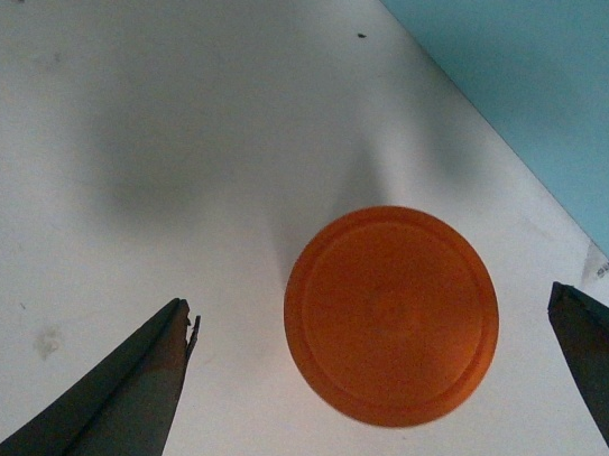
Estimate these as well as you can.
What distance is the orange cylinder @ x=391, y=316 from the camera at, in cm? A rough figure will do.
Roughly 9 cm.
